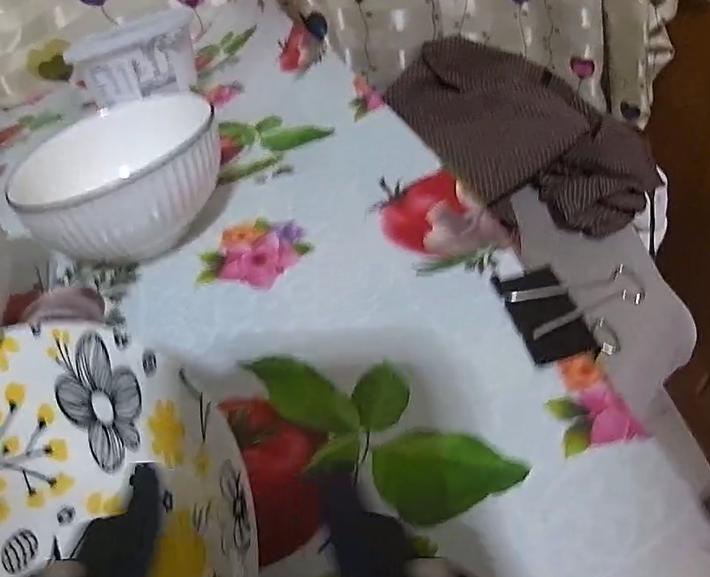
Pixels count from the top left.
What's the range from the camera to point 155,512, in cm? ~8.6 cm
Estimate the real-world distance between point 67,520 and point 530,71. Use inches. ~28.5 in
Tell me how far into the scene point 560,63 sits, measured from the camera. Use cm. ~72.3 cm
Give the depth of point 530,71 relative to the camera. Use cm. ~63.6 cm
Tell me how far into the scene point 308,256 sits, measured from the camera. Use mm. ~241 mm
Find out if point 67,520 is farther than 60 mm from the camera yep
